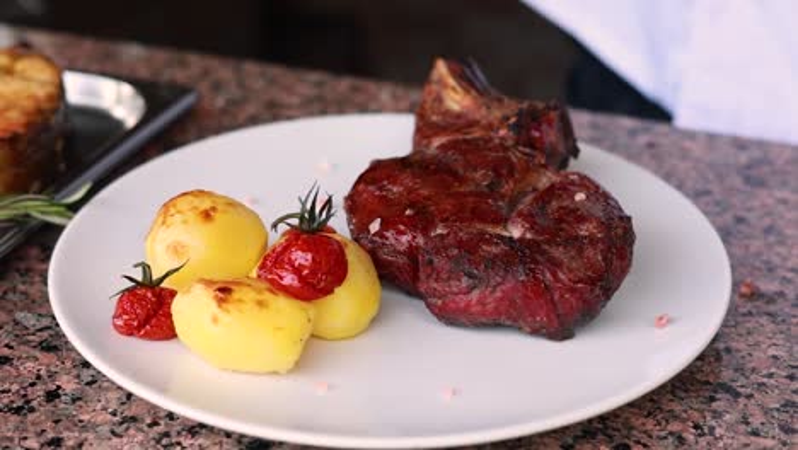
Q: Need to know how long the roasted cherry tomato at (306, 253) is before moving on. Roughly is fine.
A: Probably 4 cm.
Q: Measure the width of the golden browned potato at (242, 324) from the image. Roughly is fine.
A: It measures about 3 cm.
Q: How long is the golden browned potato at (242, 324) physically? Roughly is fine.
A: It's 5 cm long.
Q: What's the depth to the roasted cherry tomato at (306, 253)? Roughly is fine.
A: Somewhere near 65 cm.
